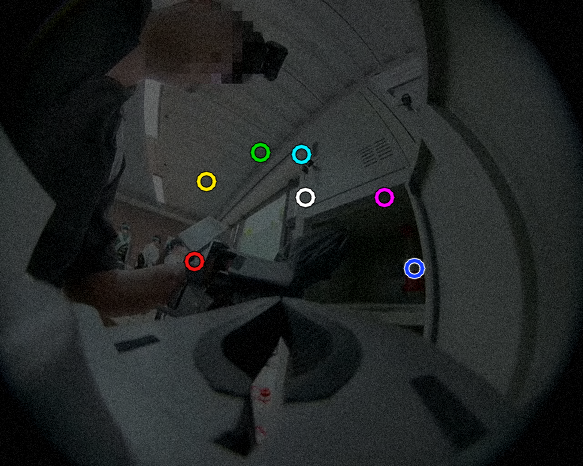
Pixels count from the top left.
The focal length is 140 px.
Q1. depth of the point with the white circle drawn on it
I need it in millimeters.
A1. 396mm.

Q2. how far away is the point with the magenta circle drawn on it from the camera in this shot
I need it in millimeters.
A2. 231mm.

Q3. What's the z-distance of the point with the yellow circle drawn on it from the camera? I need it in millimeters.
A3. 2633mm.

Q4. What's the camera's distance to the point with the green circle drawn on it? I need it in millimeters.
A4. 1970mm.

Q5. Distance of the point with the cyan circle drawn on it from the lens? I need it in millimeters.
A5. 1590mm.

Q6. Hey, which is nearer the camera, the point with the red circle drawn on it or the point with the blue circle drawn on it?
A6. The point with the red circle drawn on it.

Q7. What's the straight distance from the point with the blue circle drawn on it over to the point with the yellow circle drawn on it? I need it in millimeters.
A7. 3393mm.

